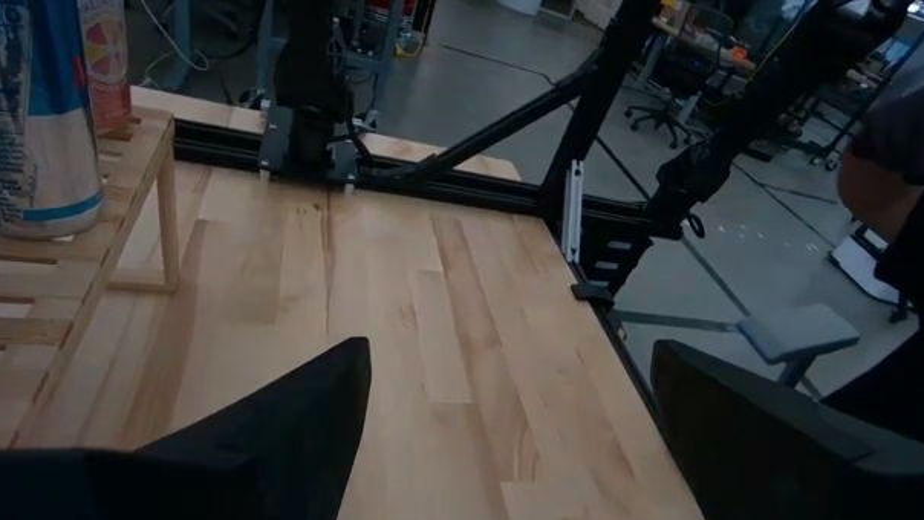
Along its own axes, the gripper should go toward the can near (x=42, y=150) by 203 millimetres left and 35 millimetres up.
The can near (x=42, y=150) appears at a camera distance of 216 millimetres.
